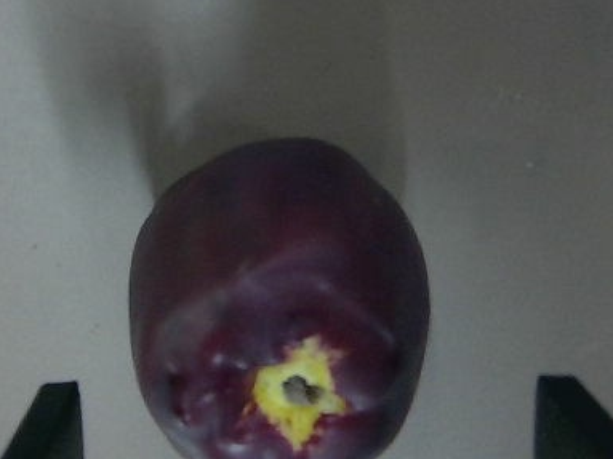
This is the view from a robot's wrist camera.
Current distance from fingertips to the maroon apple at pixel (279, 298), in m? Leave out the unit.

0.038

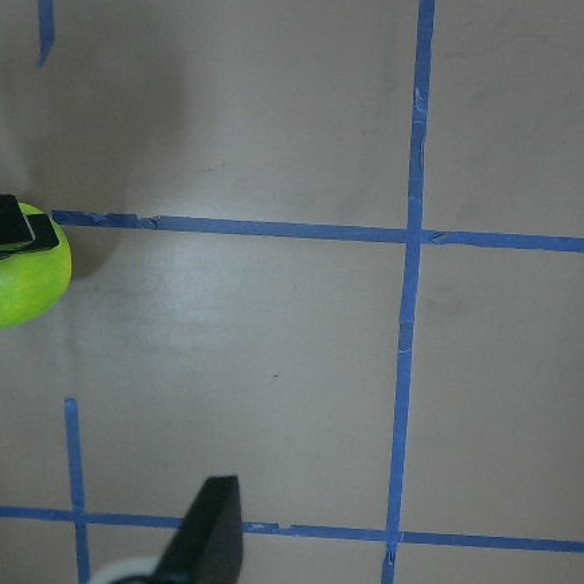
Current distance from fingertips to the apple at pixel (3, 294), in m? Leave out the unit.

0.307

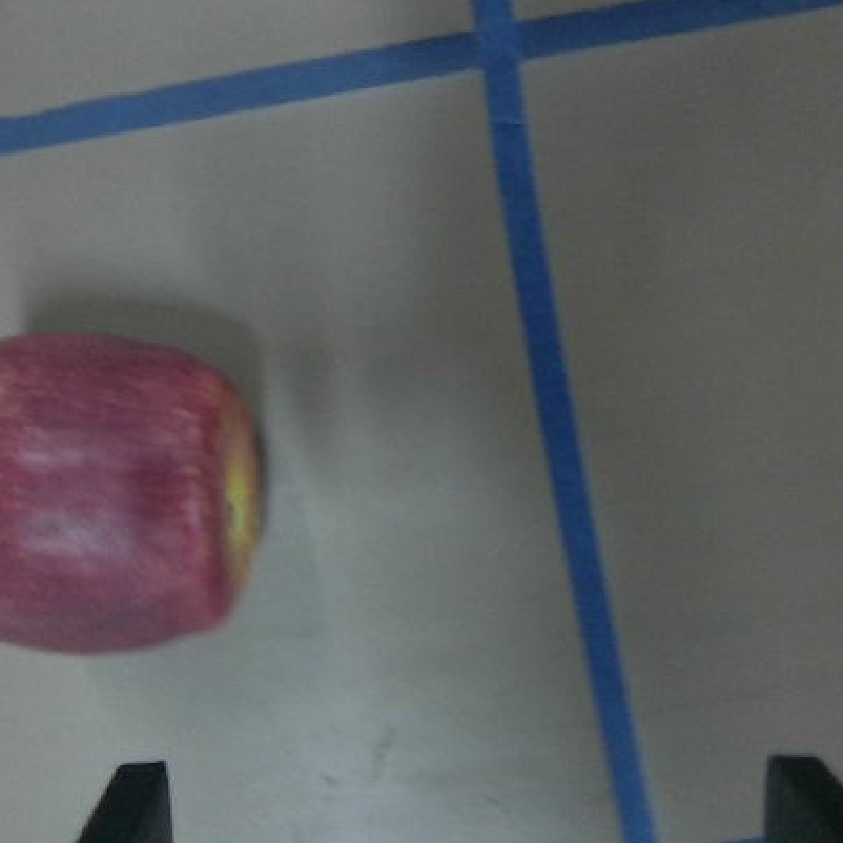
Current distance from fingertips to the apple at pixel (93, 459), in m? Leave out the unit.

0.117

